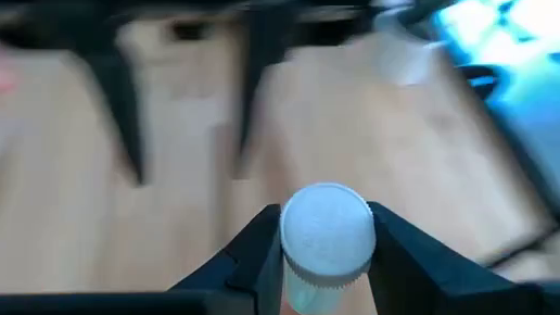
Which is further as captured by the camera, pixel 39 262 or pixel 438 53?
pixel 438 53

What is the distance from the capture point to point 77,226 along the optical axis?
1.031 ft

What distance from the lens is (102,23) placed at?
156mm

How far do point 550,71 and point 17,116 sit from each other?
2880mm

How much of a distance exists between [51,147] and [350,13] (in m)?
0.33

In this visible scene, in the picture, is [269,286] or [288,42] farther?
[288,42]

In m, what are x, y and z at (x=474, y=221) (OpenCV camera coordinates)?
(0.232, 0.076, 0.407)

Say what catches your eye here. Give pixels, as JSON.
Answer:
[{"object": "small clear white-capped medicine bottle", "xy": [326, 247]}]

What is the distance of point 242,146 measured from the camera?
0.18 meters

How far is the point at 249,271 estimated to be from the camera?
65mm

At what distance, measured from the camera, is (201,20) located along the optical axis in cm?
16.4

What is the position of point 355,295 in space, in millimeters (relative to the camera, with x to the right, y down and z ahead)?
(71, 130, 325)

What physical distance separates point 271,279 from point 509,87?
684 mm

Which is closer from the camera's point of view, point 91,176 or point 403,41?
point 91,176

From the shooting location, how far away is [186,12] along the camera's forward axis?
0.16 meters

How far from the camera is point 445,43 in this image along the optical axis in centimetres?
62.6

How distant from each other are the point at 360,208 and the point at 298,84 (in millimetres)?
419

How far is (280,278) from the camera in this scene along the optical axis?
9.1cm
